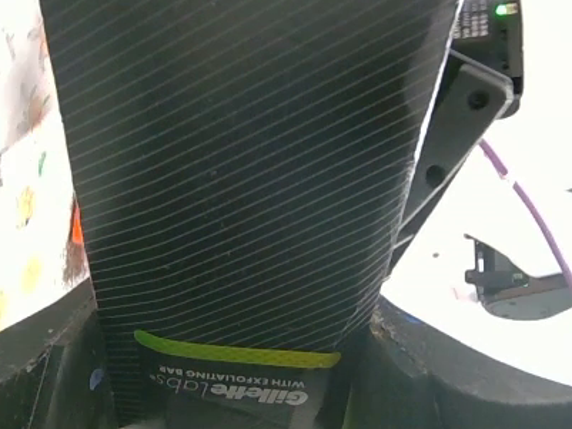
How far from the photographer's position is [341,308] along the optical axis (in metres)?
0.094

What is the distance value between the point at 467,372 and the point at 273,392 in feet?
0.129

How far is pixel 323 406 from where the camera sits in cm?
10.6

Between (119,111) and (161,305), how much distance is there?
36mm

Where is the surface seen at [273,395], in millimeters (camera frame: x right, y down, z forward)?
(-2, 33, 104)

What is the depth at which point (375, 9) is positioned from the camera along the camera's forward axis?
6.7 centimetres

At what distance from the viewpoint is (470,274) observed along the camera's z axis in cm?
62.2

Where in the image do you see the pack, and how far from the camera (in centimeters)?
(237, 140), 7.7 centimeters

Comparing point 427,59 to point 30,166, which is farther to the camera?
point 30,166

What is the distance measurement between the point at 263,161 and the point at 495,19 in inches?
9.83

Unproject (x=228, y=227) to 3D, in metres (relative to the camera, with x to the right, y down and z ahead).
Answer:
(-0.009, 0.002, 0.084)

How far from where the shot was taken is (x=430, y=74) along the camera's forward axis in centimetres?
7.3

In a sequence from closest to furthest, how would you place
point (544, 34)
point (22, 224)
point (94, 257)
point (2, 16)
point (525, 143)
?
point (94, 257)
point (2, 16)
point (22, 224)
point (544, 34)
point (525, 143)

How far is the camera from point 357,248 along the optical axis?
87 mm

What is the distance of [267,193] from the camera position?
0.081 meters

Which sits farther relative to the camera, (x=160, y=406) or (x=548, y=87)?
(x=548, y=87)

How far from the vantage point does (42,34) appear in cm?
23.9
